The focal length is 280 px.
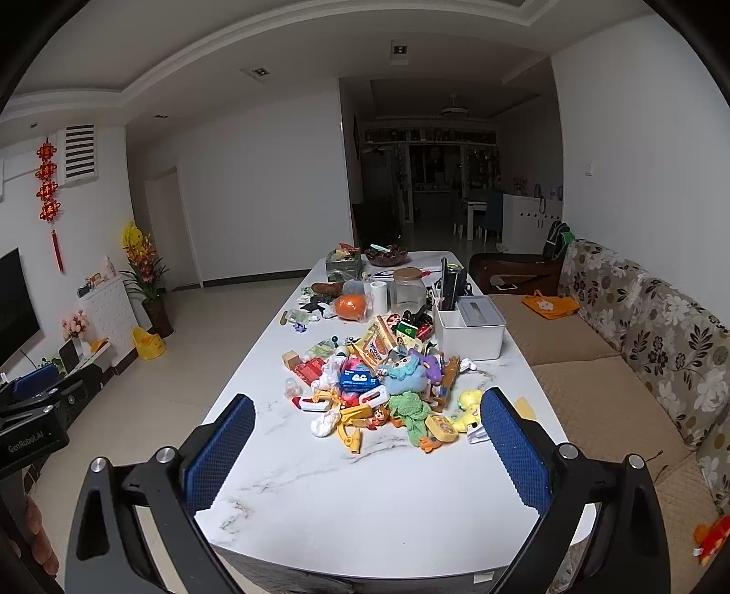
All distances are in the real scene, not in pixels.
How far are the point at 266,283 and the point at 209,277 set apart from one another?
1060 mm

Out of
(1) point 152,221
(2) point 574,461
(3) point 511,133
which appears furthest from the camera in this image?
(3) point 511,133

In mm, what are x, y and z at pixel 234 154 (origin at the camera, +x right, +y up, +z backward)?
(-1743, 2134, -2917)

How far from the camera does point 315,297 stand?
107.8 centimetres

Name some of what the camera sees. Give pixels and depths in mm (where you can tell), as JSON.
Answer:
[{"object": "floral fabric sofa", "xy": [648, 329]}, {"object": "long white marble table", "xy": [365, 494], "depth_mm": 402}]

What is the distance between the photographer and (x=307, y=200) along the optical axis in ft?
10.592

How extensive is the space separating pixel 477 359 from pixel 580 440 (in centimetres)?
60.1

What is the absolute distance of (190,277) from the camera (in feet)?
12.349

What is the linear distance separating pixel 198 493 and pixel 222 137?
4.103m

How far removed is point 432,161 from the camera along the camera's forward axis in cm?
589.3

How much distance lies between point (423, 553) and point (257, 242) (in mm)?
3806

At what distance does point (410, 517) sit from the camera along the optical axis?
353 mm

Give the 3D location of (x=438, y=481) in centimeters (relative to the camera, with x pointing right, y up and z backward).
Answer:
(11.9, -27.8, -40.9)

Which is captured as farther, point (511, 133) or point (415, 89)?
point (511, 133)

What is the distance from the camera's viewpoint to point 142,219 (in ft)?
10.521

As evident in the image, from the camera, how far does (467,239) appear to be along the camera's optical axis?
4.903 metres

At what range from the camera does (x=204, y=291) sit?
3618 millimetres

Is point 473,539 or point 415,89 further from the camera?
point 415,89
